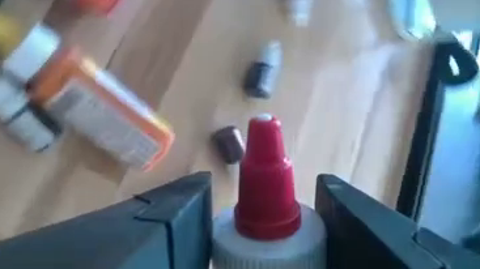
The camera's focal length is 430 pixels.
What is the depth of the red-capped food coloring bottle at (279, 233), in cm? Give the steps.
Actual size ≈ 2.4 cm
Edge pixels: (213, 233), (325, 233)
Apparent size = 325 - 213 = 112 px
Distance from the camera = focal length × actual size / apparent size = 430 × 2.4 / 112 = 9.2 cm
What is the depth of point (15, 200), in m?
0.222
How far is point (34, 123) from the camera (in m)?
0.215
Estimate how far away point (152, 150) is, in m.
0.241
